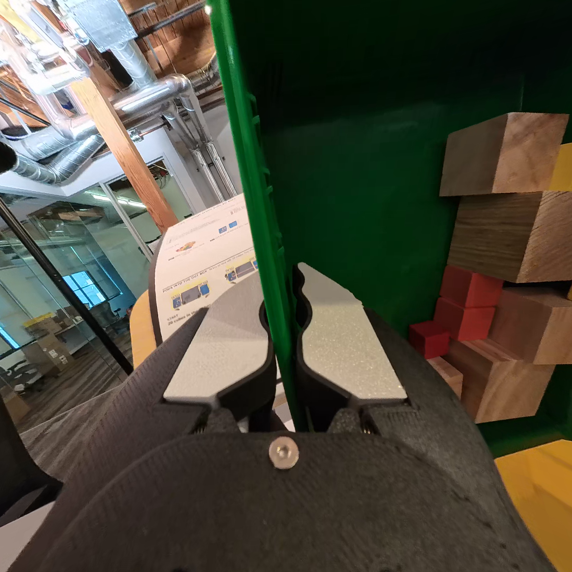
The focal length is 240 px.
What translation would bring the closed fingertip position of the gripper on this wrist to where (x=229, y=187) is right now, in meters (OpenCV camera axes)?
(-0.948, -1.642, 3.883)

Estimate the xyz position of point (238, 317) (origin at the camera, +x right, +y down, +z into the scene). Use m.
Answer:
(-0.018, 0.012, 0.089)

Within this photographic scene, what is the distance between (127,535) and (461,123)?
23.8 centimetres

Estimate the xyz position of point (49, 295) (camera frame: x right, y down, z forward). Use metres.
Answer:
(-4.821, 0.192, 4.900)

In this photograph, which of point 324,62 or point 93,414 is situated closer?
point 324,62

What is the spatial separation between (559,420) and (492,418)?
0.197 ft

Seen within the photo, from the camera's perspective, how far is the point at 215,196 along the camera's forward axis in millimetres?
4115

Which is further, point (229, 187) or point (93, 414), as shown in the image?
point (229, 187)

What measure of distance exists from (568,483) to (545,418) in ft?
0.380

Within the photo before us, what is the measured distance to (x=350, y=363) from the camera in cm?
7.2

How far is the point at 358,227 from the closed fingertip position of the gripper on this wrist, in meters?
0.064

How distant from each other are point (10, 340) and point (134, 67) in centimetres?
516.6

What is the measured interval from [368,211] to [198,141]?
14.995ft

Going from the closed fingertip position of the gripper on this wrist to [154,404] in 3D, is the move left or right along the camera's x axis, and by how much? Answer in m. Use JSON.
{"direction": "left", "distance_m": 0.034}

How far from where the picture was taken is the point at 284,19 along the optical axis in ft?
0.337

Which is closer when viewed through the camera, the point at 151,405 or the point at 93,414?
the point at 151,405

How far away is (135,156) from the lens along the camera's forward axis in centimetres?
223.0

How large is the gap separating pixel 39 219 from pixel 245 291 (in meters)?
4.450

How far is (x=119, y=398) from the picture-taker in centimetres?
6.3

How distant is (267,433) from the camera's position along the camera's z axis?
0.171ft

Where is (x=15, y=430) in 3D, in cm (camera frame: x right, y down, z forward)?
(-90.9, 48.6, 80.5)

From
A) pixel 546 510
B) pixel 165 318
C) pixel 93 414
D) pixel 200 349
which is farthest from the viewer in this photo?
pixel 93 414

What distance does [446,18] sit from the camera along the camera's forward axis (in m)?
0.121

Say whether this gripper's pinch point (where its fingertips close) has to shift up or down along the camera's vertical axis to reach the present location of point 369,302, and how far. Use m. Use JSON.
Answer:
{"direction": "down", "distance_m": 0.023}

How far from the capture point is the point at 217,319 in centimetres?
8.8

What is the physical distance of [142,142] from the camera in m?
3.318

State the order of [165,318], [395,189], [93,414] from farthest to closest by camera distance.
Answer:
[93,414] > [165,318] > [395,189]
